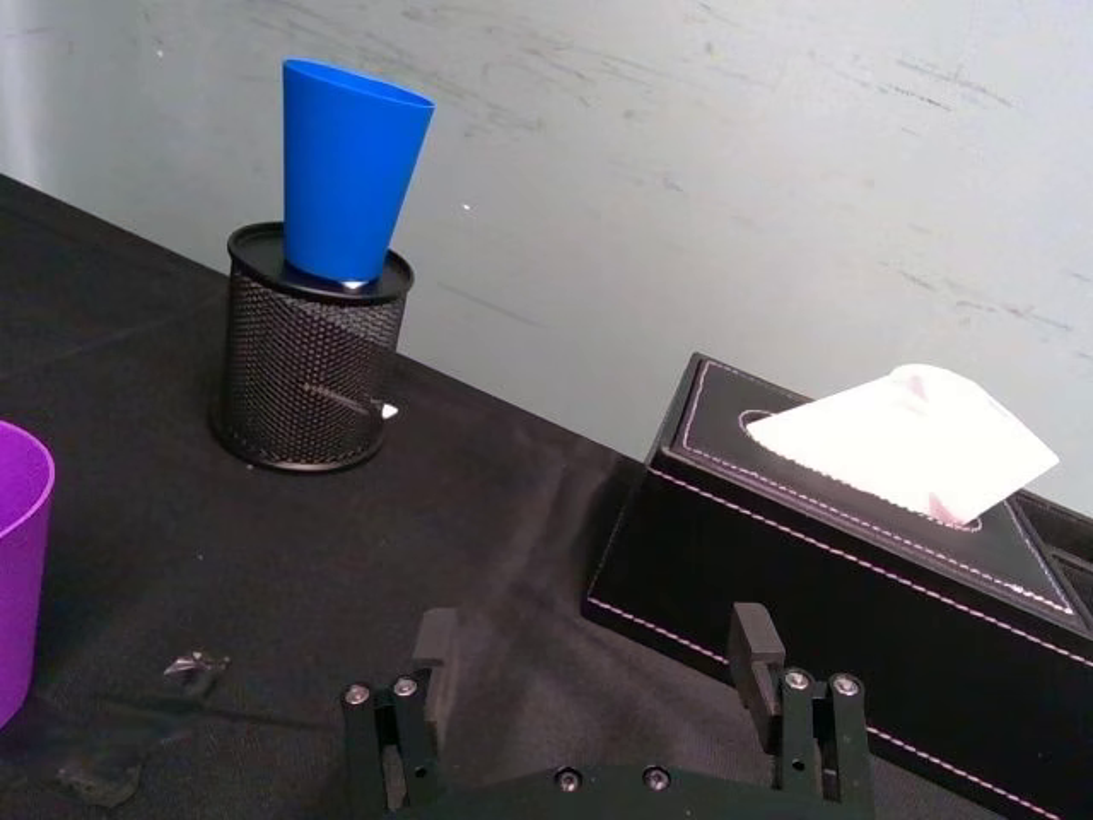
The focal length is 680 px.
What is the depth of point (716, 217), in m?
0.62
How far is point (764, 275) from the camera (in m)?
0.62
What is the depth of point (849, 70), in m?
0.54
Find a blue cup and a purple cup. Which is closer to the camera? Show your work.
Blue cup: pixel (354, 127), depth: about 26.2 cm
Purple cup: pixel (28, 530), depth: about 15.6 cm
Compare the depths: 15.6 < 26.2
Answer: purple cup
